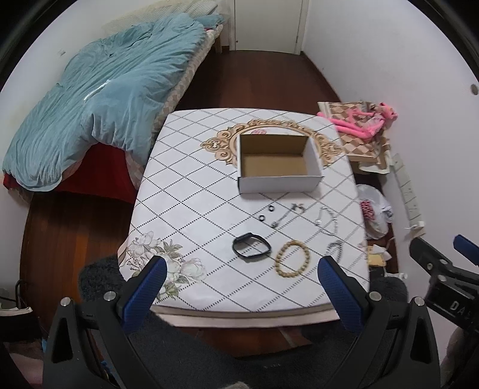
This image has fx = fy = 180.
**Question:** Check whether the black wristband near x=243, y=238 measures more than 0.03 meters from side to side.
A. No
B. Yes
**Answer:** B

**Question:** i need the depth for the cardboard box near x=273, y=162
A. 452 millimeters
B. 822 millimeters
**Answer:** A

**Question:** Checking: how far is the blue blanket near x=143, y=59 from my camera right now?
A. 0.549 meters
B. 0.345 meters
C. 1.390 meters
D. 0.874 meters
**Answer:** A

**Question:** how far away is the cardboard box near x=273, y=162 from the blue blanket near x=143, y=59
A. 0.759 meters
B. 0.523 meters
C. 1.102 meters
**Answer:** A

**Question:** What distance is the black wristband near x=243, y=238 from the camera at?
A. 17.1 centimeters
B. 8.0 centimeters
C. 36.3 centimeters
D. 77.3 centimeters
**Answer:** C

